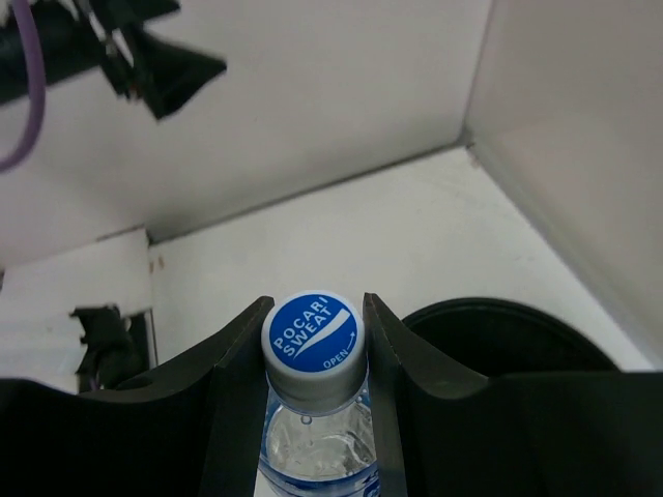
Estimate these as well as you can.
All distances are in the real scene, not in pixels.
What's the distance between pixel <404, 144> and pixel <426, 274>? 36 centimeters
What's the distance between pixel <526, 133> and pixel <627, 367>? 42 centimeters
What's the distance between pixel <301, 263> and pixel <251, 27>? 39 centimeters
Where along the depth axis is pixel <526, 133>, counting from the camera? 75 centimeters
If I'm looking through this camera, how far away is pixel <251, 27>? 61 centimeters
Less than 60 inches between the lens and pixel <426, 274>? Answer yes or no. yes
